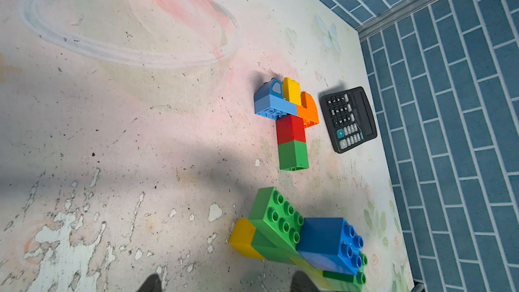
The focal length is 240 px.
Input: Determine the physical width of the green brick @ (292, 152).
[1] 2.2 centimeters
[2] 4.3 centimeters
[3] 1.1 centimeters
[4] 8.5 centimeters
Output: 2
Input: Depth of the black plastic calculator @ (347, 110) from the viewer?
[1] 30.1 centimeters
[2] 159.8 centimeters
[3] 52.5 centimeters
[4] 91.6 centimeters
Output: 3
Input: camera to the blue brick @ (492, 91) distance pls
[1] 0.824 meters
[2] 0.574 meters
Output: 2
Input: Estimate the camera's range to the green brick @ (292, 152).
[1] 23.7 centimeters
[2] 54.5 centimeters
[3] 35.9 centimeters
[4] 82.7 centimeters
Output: 3
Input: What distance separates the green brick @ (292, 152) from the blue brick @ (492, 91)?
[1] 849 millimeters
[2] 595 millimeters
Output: 2
